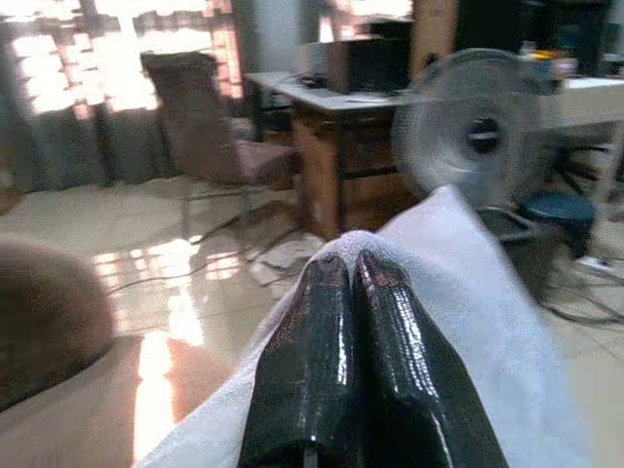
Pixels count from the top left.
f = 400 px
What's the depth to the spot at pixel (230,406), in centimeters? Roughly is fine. 8 centimeters
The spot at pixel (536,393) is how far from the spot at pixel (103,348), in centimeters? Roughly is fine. 80 centimeters
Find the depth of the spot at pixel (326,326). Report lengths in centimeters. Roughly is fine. 7 centimeters
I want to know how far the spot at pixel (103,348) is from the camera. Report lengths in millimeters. 742 millimeters
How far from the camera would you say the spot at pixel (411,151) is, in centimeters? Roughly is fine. 106 centimeters
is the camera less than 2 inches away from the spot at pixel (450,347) no
